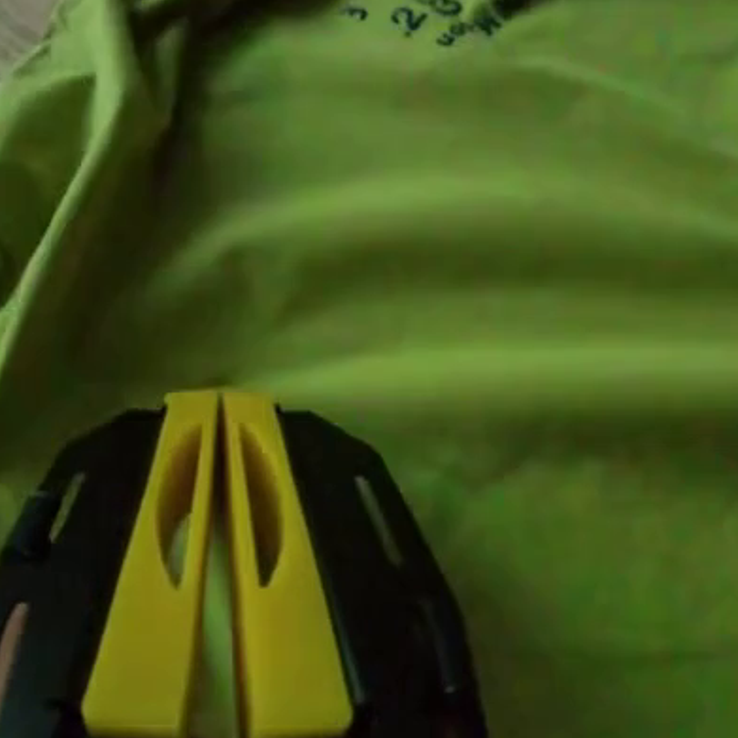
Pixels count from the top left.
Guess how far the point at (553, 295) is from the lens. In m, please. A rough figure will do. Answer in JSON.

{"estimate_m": 0.22}

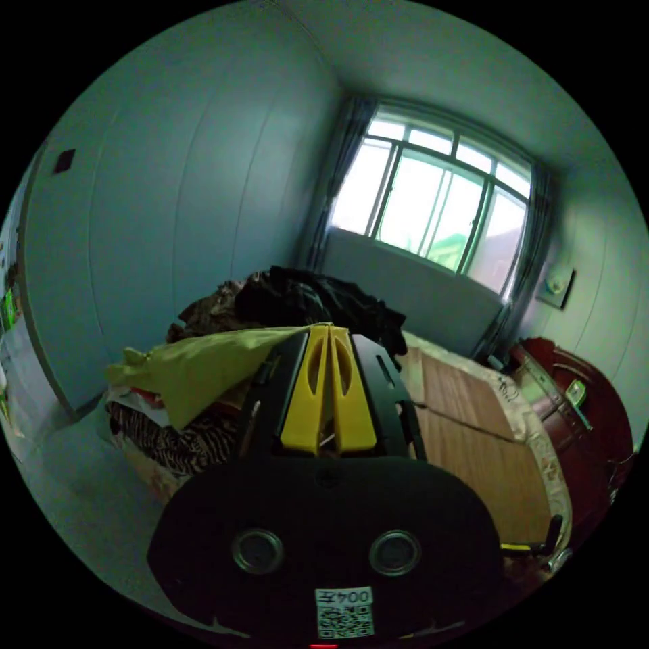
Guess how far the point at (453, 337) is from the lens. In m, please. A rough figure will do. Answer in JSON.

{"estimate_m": 2.19}

